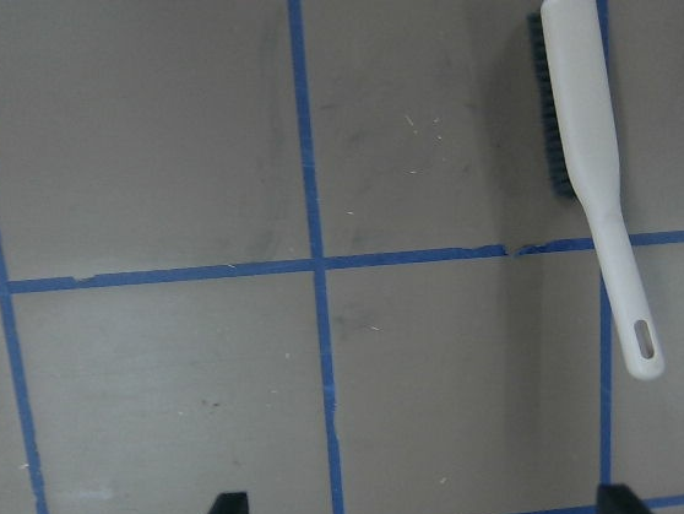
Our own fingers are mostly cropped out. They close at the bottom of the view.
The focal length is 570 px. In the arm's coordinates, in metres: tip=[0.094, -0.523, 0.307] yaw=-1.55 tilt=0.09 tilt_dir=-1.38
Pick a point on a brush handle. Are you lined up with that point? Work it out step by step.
Brush handle: pixel (641, 350)
Where the gripper would land: (362, 334)
Gap right in the image ≈ 0.190 m
Gap up in the image ≈ -0.005 m
Image right, in the arm's axes = (cos(yaw), sin(yaw)) = (cos(-1.55), sin(-1.55)) = (0.021, -1.000)
Image up, in the arm's axes = (-sin(yaw), cos(yaw)) = (1.000, 0.021)
Move = gap right * image right + gap up * image up = 0.190 * (0.021, -1.000) + (-0.005) * (1.000, 0.021) = (-0.001, -0.190) m
Target = tip + move = (0.094, -0.523) + (-0.001, -0.190) = (0.093, -0.713) m
Length of the move = sqrt((-0.001)^2 + (-0.190)^2) = 0.190 m
Lined up (within 0.02 m)? 0.190 >= 0.02, so no
